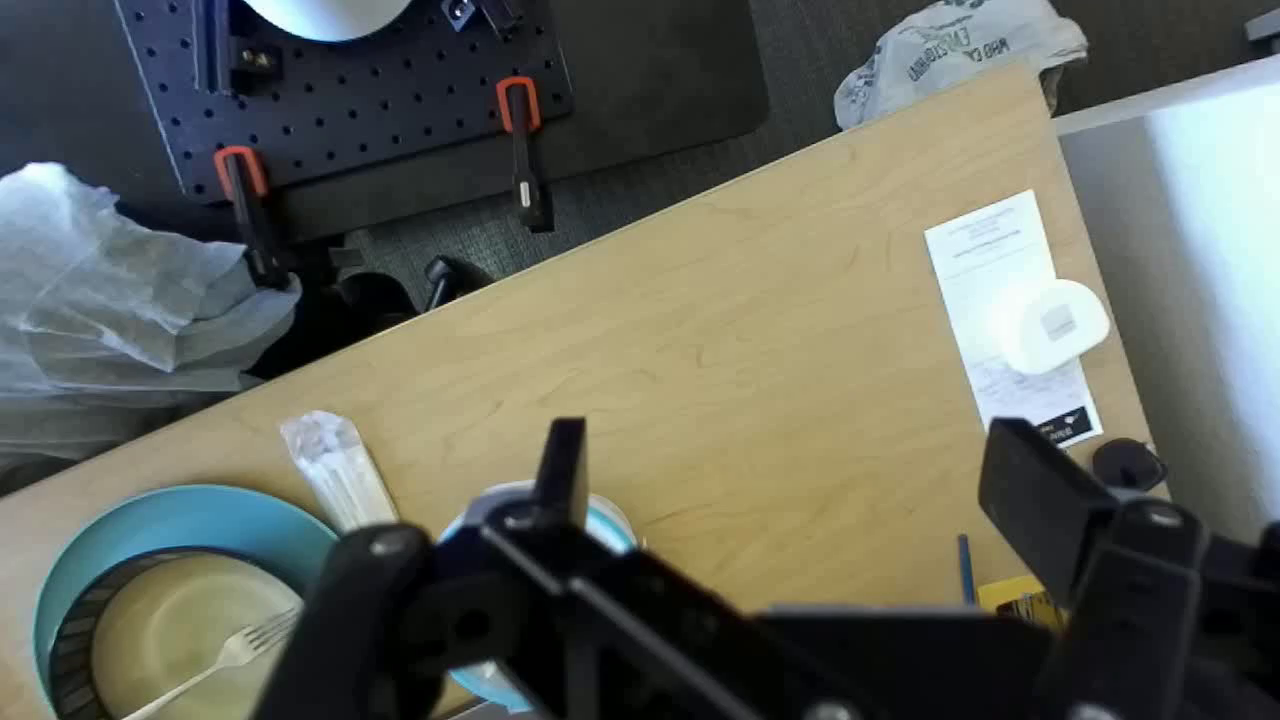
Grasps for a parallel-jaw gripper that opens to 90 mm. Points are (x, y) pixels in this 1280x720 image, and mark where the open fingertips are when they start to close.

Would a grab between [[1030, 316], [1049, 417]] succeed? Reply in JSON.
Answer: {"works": false, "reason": "finger_hits_object"}

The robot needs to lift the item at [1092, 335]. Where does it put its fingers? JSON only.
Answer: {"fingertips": [[1029, 377], [1053, 269]]}

